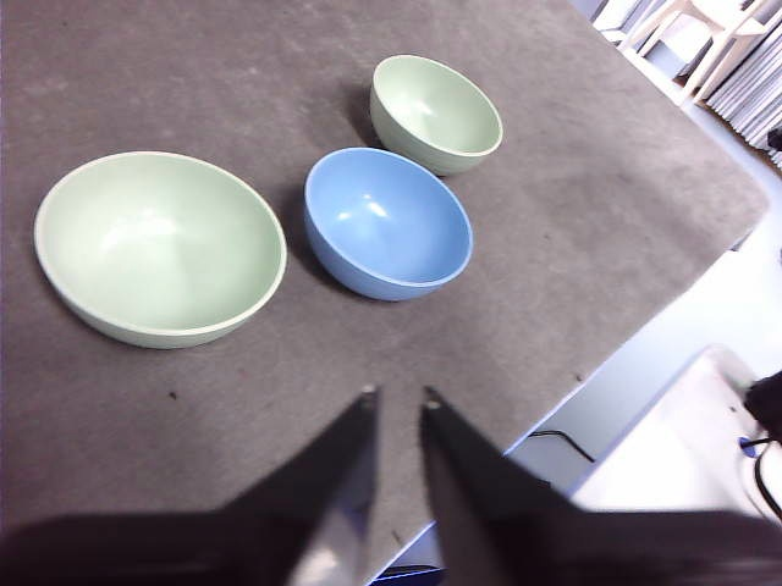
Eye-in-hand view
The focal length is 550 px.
tcp to the blue bowl located at 387,224 along the approach axis, how far
a: 35.5cm
b: 18.2cm
a
In which lateral direction, left or right, does the blue bowl located at 387,224 sit relative to the gripper?
a: left
b: right
a
